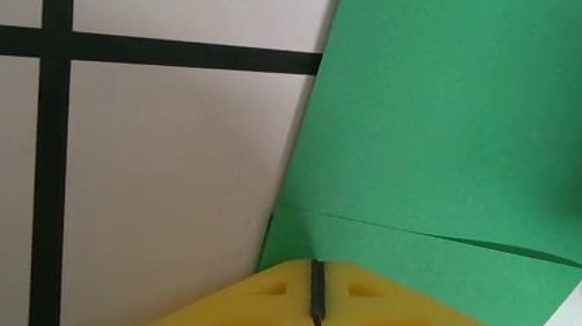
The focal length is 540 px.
### Tell me how far the end effector's fingertips are from the green paper seen at column 462, row 100. Answer in a sentence.
Distance from the claw tips to the green paper seen at column 462, row 100 is estimated at 50 mm.

